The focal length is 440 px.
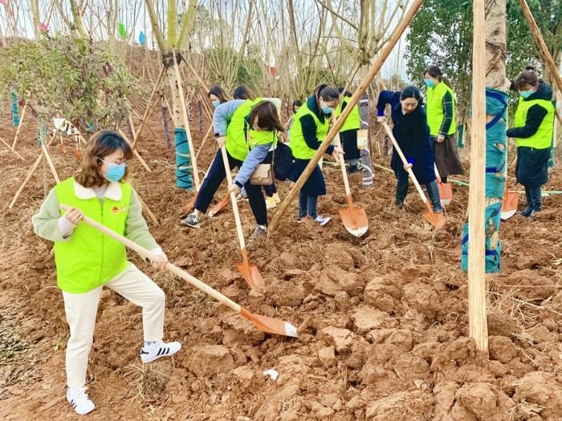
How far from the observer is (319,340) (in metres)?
2.39

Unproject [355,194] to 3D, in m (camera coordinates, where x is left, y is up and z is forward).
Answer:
(-0.94, 0.20, 5.54)

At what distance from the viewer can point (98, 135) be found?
2131 mm

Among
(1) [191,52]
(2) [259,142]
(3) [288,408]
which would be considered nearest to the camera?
(3) [288,408]

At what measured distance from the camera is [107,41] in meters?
9.25

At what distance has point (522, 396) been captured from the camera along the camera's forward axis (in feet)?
5.60

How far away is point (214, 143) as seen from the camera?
361 inches

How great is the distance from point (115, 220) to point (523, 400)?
1.98 meters

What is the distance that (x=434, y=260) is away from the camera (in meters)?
3.40

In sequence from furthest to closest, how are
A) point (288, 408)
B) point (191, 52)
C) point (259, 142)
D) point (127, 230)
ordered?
point (191, 52), point (259, 142), point (127, 230), point (288, 408)

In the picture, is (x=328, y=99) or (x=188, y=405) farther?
(x=328, y=99)

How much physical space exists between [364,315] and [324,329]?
275mm

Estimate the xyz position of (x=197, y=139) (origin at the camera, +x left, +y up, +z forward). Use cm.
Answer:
(190, 160, 992)

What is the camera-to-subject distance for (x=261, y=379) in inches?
85.7

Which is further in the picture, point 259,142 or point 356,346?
point 259,142

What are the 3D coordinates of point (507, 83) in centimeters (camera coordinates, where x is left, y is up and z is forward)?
(-136, 76, 263)

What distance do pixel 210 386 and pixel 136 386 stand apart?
43cm

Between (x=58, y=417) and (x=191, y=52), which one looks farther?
(x=191, y=52)

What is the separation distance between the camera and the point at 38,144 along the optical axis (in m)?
8.84

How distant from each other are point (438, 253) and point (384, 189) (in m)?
2.33

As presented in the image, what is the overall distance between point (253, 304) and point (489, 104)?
1.87 meters

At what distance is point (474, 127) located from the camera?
195cm

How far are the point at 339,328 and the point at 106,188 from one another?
4.74ft
